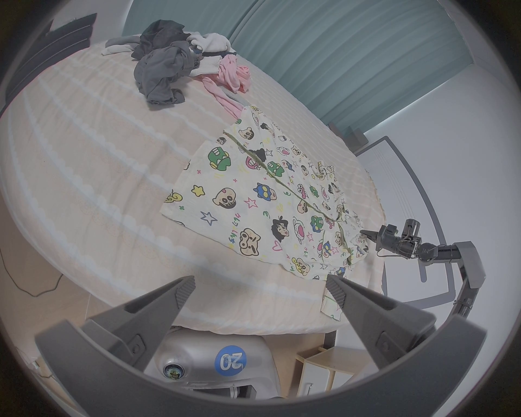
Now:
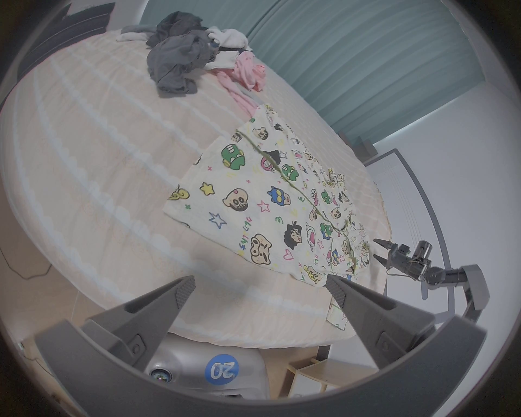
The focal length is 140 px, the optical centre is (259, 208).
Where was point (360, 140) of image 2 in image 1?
[351, 130]
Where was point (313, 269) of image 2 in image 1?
[303, 260]
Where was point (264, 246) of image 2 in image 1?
[253, 239]
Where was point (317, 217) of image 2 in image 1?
[307, 209]
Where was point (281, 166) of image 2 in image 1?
[266, 163]
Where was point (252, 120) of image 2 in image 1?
[238, 121]
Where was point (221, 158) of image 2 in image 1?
[208, 161]
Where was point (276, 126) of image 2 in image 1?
[262, 125]
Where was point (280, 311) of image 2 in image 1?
[276, 297]
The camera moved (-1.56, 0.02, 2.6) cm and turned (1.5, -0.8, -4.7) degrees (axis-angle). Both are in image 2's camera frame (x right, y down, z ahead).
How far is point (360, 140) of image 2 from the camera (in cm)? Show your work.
In image 1: (351, 130)
Lens distortion: too large to triangulate
Depth by eye ≈ 132.4 cm
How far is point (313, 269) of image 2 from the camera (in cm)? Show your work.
In image 1: (303, 260)
Lens distortion: too large to triangulate
Depth by eye ≈ 27.8 cm
